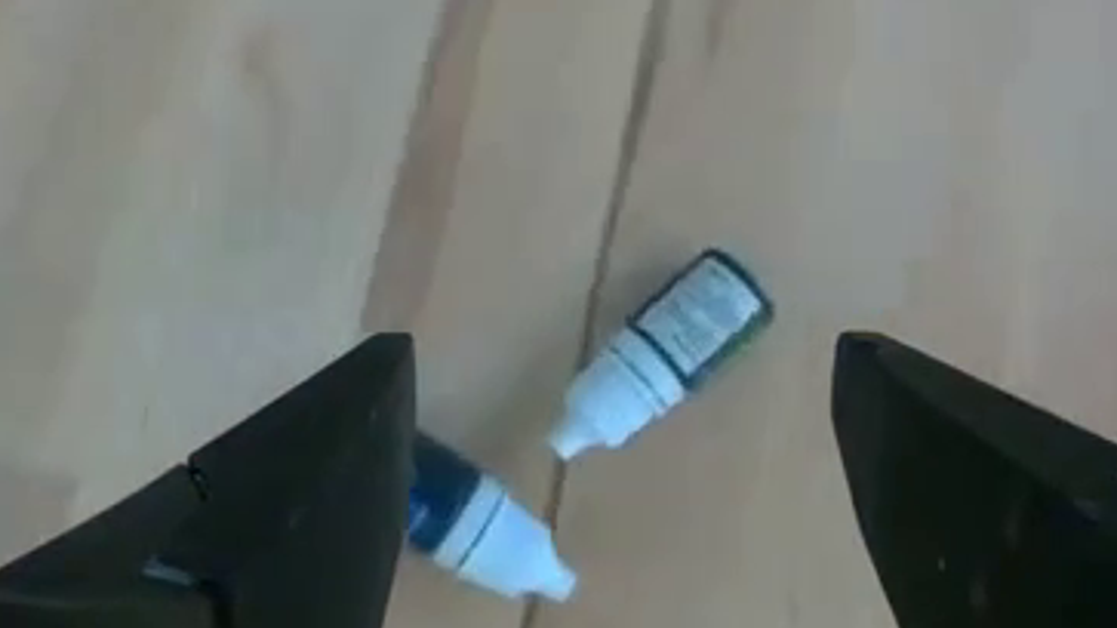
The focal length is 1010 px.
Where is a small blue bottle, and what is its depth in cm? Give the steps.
Position in the image: (478, 534)
Edges: (454, 572), (507, 492)
Span in the image = √((507 - 454)² + (572 - 492)²) = 96 px
Real span ≈ 1.7 cm
Depth = focal length × real span / span in the image = 1010 × 1.7 / 96 = 17.9 cm
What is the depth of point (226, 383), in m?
0.194
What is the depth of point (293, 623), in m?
0.067
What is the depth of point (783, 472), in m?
0.199
